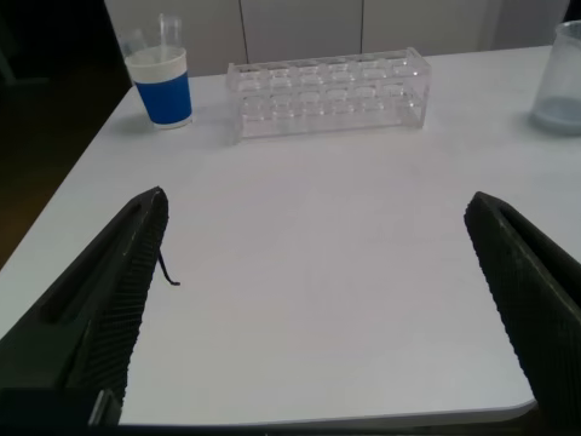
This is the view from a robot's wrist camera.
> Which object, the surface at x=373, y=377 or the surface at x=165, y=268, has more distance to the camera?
the surface at x=165, y=268
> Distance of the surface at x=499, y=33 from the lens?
127.2 cm
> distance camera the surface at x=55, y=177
184.8 cm
